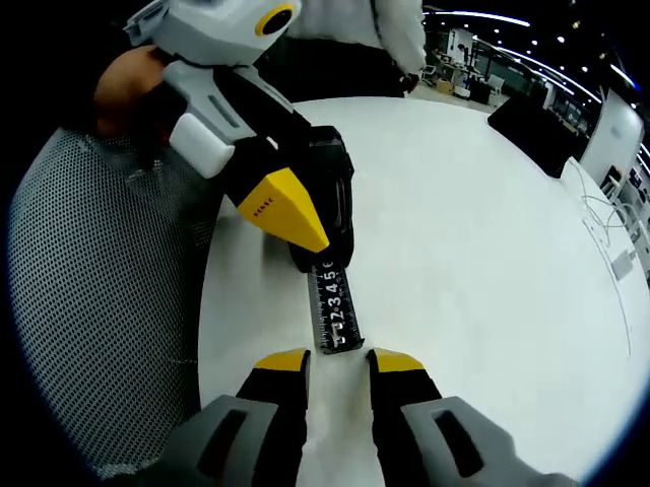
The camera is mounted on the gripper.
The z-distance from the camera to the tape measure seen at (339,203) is 120 millimeters.
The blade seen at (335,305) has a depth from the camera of 131 millimeters.
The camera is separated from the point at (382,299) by 145 millimeters.
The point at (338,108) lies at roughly 367 millimeters from the camera.
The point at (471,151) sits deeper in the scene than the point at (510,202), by 67 millimeters.
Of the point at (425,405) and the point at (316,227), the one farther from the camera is the point at (316,227).
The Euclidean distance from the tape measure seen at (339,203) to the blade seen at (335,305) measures 62 millimeters.
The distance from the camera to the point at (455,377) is 107 millimeters.
